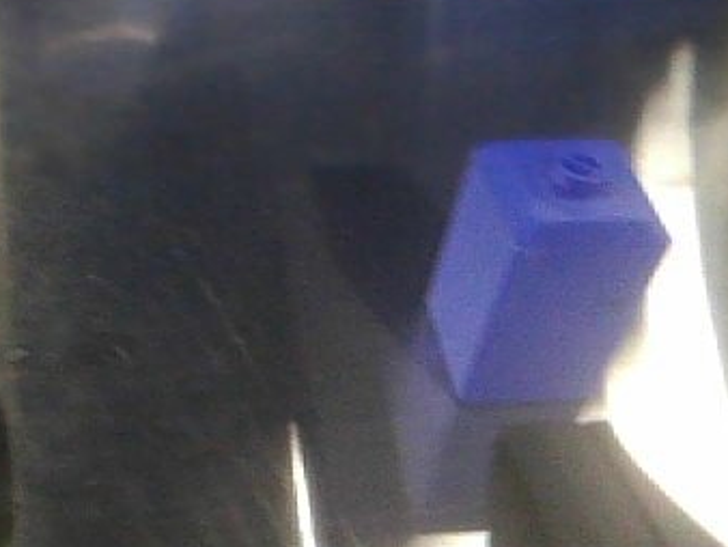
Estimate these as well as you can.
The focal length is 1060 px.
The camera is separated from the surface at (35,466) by 28.1 cm.
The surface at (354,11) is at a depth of 47.0 cm.
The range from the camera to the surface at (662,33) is 49.8 cm.
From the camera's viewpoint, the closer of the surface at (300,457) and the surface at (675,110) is the surface at (300,457).
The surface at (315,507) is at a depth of 28.9 cm.
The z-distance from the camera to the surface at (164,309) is 32.8 cm.
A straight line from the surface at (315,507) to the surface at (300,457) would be 1.6 cm long.
